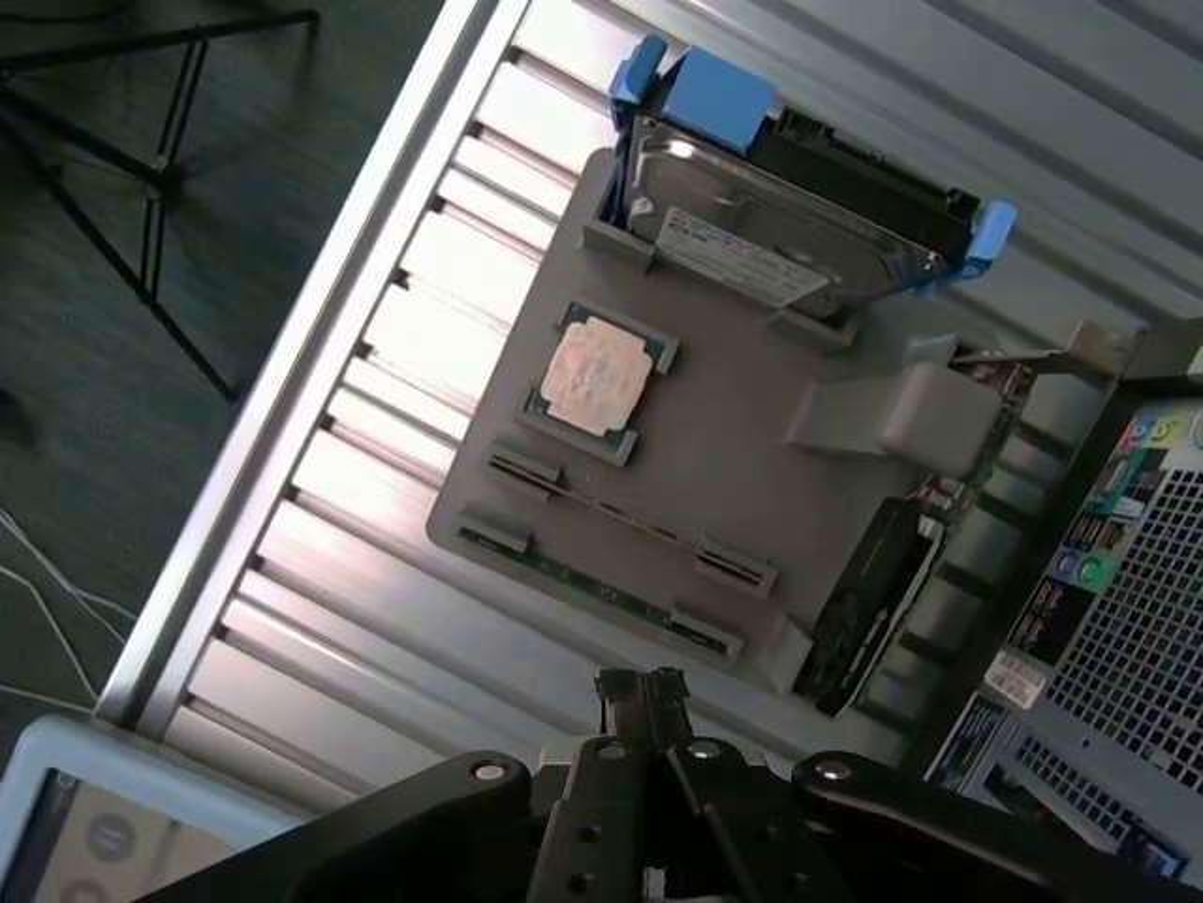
Query: how wide is the silver processor chip at (598, 371), more than 0.03m? Reply YES or NO.
Result: YES.
